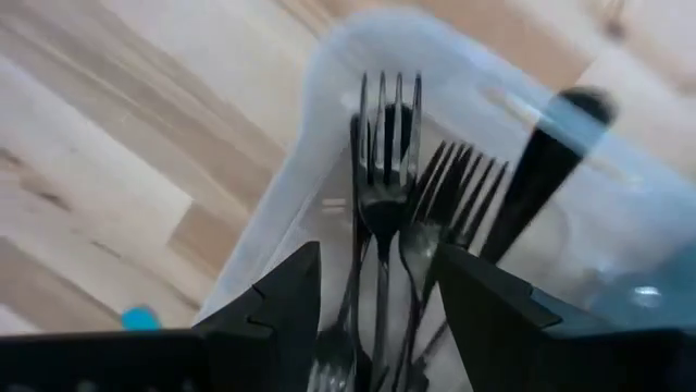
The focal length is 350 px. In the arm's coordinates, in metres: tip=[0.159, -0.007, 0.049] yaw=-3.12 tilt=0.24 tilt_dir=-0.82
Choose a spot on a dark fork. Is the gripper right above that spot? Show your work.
Dark fork: pixel (387, 172)
Going straight down, the gripper lands at: (396, 216)
Gap right in the image: about -0.005 m
Gap up in the image: about 0.019 m
Image right, in the arm's axes = (cos(yaw), sin(yaw)) = (cos(-3.12), sin(-3.12)) = (-1.000, -0.022)
Image up, in the arm's axes = (-sin(yaw), cos(yaw)) = (0.022, -1.000)
Move = gap right * image right + gap up * image up = -0.005 * (-1.000, -0.022) + 0.019 * (0.022, -1.000) = (0.005, -0.019) m
Target = tip + move = (0.159, -0.007) + (0.005, -0.019) = (0.164, -0.026) m
Length of the move = sqrt(0.005^2 + (-0.019)^2) = 0.01965 m
Lined up (within 0.02 m)? 0.01965 < 0.02, so yes
